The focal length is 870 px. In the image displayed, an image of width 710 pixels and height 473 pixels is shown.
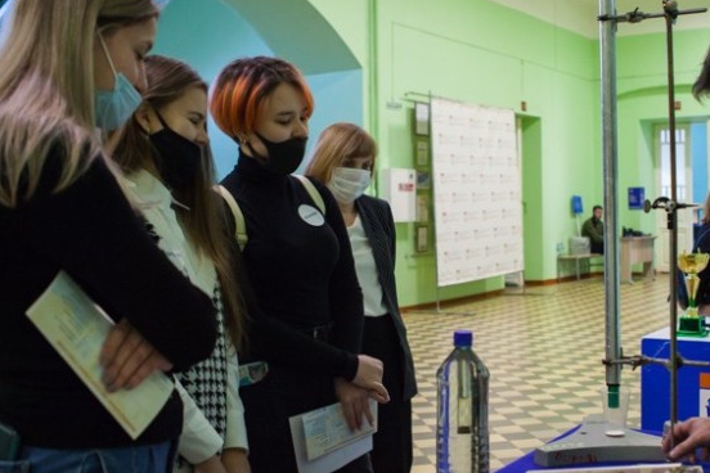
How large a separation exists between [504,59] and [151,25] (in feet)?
35.2

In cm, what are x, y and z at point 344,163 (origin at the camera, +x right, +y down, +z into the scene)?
(-3, -22, 264)

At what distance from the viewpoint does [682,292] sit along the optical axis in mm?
5151

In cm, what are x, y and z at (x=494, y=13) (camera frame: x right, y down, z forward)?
(184, -294, 1133)

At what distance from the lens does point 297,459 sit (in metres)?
1.79

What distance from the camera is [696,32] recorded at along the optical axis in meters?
13.4

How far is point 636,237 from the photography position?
43.6ft

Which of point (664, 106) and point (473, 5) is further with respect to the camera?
point (664, 106)

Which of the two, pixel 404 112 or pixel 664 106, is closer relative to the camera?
pixel 404 112

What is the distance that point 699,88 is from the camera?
1.50m

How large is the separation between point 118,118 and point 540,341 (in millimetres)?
6848

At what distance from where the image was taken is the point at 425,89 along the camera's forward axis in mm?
9885

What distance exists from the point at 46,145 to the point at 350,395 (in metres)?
1.03

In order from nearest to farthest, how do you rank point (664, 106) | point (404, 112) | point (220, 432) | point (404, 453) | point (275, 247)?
point (220, 432), point (275, 247), point (404, 453), point (404, 112), point (664, 106)

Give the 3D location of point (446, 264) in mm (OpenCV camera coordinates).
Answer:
(1055, 315, 9925)

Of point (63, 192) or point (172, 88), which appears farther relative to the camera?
point (172, 88)

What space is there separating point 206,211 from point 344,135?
1.10 metres

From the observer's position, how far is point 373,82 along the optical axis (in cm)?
910

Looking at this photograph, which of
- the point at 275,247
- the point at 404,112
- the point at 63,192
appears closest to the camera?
the point at 63,192

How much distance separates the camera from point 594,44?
14.5 metres

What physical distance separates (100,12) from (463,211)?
919 cm

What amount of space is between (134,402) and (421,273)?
8.88 m

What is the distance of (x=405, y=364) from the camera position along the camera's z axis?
2.61 meters
